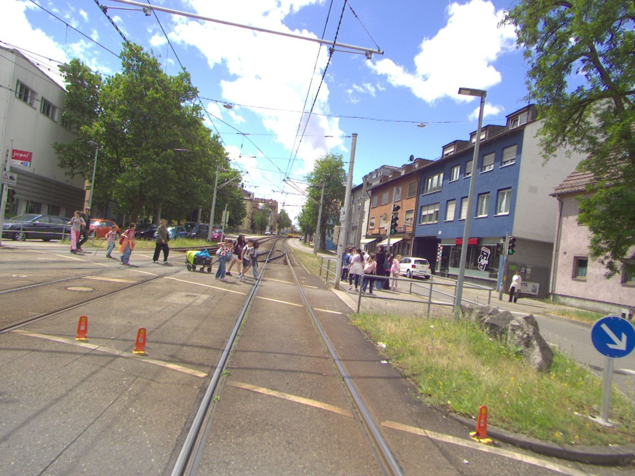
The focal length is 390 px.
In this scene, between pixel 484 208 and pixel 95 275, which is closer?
pixel 95 275

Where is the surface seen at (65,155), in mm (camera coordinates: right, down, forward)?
(-22240, -6991, 35171)

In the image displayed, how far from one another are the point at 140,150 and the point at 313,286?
30.2 m

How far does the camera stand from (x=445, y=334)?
6715 millimetres

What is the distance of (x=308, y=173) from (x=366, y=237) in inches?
698

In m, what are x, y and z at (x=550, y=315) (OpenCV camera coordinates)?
(8.72, 2.79, 14.40)

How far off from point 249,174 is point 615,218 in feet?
96.7

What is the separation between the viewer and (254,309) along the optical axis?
844 centimetres

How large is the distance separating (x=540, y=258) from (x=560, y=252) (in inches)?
203

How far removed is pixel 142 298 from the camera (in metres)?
8.30

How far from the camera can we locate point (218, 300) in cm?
905

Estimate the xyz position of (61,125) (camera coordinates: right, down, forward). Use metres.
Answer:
(-24.72, -10.44, 38.67)

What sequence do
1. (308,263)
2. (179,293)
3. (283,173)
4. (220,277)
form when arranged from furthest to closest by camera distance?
(283,173) → (308,263) → (220,277) → (179,293)

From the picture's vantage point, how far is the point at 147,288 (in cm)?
953

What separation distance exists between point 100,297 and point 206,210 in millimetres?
63445

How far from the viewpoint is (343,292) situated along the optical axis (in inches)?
523

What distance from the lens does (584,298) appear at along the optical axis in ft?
60.9

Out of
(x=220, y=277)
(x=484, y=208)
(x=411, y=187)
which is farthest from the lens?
(x=411, y=187)

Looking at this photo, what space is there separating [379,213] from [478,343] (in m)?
43.8

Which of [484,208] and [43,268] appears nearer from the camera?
[43,268]

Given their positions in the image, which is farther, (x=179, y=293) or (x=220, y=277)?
(x=220, y=277)

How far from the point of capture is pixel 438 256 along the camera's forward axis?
33010mm

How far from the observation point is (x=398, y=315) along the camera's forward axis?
930cm
